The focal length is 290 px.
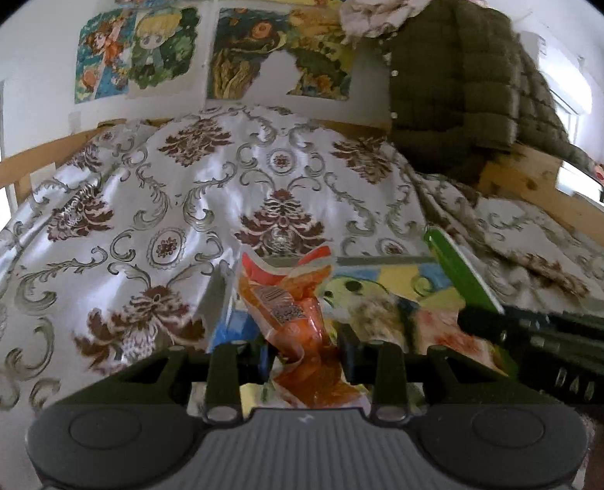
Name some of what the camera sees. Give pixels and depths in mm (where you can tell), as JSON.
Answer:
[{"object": "glass-topped table", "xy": [381, 259]}, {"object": "orange snack packet", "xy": [292, 314]}, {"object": "dark green quilted jacket", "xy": [459, 89], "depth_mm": 608}]

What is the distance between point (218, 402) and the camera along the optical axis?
0.201 ft

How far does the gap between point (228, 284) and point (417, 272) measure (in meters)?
0.283

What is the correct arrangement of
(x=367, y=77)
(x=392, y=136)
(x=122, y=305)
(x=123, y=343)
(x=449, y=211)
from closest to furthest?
(x=123, y=343) → (x=122, y=305) → (x=449, y=211) → (x=392, y=136) → (x=367, y=77)

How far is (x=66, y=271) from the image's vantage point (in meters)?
0.274

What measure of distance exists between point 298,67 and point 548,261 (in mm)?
983

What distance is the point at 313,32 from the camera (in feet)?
2.812

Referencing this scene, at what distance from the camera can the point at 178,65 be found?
0.816 meters

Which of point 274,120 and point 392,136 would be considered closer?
point 274,120

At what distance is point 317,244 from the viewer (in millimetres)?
501

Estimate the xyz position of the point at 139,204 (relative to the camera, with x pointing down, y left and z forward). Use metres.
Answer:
(-0.074, 0.288, 0.450)

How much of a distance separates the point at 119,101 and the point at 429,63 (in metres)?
1.051

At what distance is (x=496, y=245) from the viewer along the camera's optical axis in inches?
17.63

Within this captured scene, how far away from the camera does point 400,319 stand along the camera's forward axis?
11.61 inches

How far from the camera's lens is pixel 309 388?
123 millimetres

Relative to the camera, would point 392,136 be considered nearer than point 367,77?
Yes

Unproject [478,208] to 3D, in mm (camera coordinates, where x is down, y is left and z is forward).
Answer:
(-84, -375, 527)

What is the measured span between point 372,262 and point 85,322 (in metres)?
0.395
